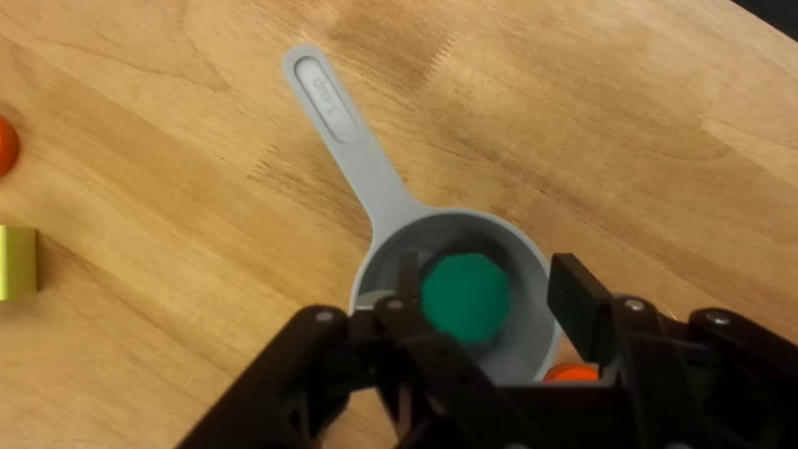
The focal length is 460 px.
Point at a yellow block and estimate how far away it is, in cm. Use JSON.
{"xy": [17, 237], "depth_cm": 21.7}
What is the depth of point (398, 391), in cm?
10.9
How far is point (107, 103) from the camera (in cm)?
23.8
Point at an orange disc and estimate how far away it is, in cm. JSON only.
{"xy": [9, 141], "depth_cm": 23.1}
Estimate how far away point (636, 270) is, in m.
0.25
